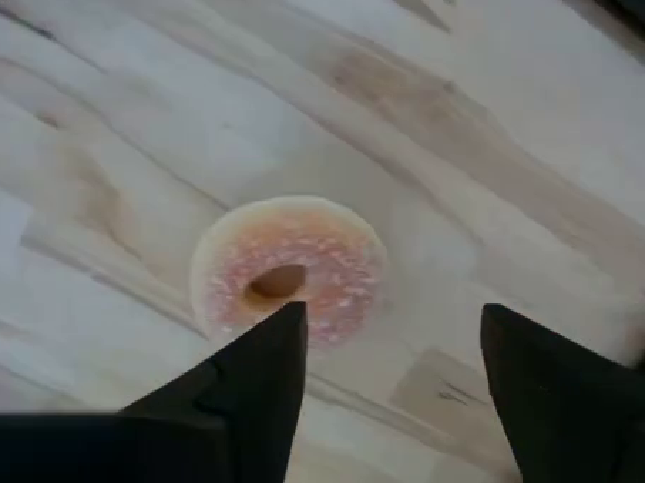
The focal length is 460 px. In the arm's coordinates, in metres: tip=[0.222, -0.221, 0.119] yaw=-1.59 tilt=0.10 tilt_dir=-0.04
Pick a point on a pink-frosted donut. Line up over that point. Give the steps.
Pink-frosted donut: pixel (288, 269)
Spot straight below the gripper: (373, 215)
Gap right in the image ≈ -0.039 m
Gap up in the image ≈ -0.019 m
Image right, in the arm's axes = (cos(yaw), sin(yaw)) = (cos(-1.59), sin(-1.59)) = (-0.019, -1.000)
Image up, in the arm's axes = (-sin(yaw), cos(yaw)) = (1.000, -0.019)
Move = gap right × image right + gap up × image up = -0.039 × (-0.019, -1.000) + (-0.019) × (1.000, -0.019) = (-0.018, 0.039) m
New position = tip + move = (0.222, -0.221) + (-0.018, 0.039) = (0.204, -0.182) m
Distance to move = √((-0.018)² + 0.039²) = 0.043 m
Lined up already (within 0.02 m)? 0.043 ≥ 0.02, so no
